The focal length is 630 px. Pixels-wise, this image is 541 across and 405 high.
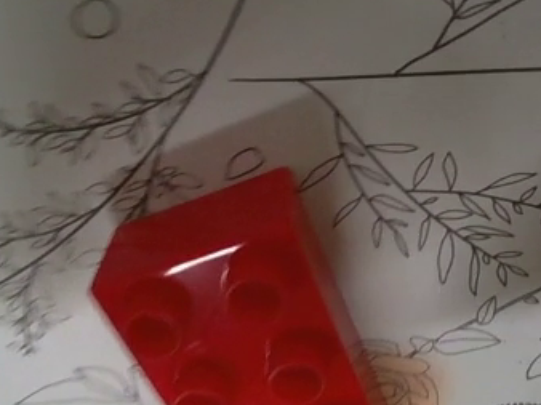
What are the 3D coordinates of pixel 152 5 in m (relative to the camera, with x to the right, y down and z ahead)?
(-0.017, -0.027, 0.089)

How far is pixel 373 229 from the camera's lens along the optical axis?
10.5 cm

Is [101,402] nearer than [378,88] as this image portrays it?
No

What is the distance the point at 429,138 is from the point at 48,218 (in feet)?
0.21

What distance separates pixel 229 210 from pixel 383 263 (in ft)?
0.10

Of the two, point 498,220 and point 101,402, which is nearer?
point 498,220

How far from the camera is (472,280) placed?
11.0cm

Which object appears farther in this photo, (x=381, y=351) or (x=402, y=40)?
(x=381, y=351)

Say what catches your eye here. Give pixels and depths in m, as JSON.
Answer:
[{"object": "red brick", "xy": [253, 352], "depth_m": 0.093}]

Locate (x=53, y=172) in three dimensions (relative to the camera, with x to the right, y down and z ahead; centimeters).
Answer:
(-3.5, -0.5, 10.1)

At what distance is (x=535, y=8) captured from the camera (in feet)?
0.29

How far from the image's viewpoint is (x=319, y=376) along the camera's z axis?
9.2 centimetres

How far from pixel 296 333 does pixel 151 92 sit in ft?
0.14

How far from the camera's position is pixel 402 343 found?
117 millimetres

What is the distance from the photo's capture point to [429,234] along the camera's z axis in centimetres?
10.6

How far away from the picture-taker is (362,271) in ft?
0.36

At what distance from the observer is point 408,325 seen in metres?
0.12

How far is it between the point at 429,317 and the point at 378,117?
4.0 centimetres
